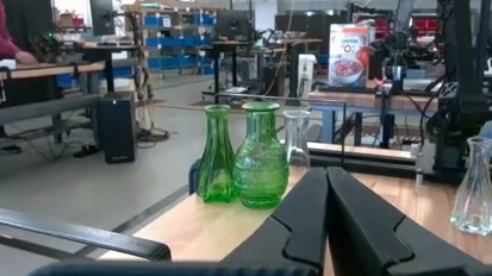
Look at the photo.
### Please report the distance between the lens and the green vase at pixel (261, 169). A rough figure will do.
50 centimeters

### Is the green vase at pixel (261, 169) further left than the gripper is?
yes

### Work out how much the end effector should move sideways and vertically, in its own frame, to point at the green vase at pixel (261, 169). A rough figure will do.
left: 5 centimeters, then down: 18 centimeters

